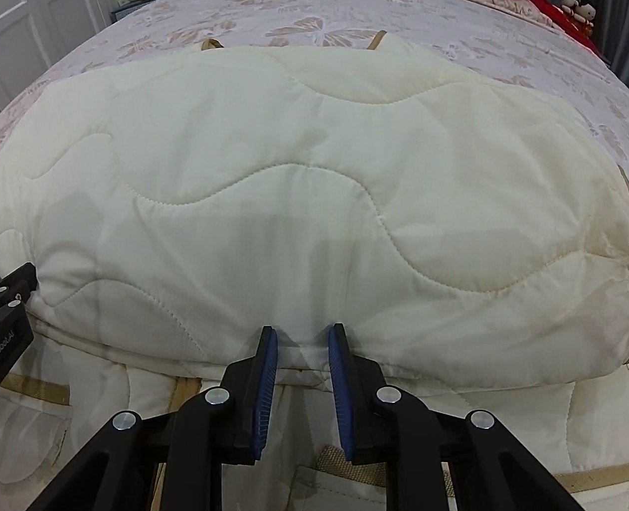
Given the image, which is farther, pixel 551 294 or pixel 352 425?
pixel 551 294

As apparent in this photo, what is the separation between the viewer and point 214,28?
362 mm

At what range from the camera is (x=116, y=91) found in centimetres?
13.4

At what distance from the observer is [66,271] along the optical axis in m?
0.11

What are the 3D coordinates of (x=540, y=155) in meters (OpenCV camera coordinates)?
(0.099, -0.044, 0.103)

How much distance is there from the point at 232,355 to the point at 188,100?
0.11 metres

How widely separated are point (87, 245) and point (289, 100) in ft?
0.35

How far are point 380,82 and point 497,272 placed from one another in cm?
9.4

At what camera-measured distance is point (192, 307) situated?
0.352ft

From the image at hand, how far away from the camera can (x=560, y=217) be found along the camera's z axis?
3.79 inches

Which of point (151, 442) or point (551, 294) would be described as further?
point (551, 294)

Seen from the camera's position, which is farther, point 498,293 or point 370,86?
point 370,86

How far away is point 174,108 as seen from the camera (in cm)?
12.1

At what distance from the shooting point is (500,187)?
0.10 meters

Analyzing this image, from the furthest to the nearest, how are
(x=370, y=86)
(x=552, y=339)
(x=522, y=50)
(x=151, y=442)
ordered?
(x=522, y=50), (x=370, y=86), (x=552, y=339), (x=151, y=442)

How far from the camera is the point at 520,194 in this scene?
10.1cm

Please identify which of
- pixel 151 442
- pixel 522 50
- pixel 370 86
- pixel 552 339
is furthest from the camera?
pixel 522 50

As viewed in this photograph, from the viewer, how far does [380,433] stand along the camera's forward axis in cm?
6.5

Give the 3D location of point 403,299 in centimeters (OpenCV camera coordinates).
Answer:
(3.1, 1.5, 10.6)

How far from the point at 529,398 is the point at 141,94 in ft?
0.78

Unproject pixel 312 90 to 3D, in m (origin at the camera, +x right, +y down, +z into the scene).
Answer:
(0.000, -0.071, 0.121)

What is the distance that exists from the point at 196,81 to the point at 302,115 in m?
0.06

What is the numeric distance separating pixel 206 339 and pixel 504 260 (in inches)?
4.50
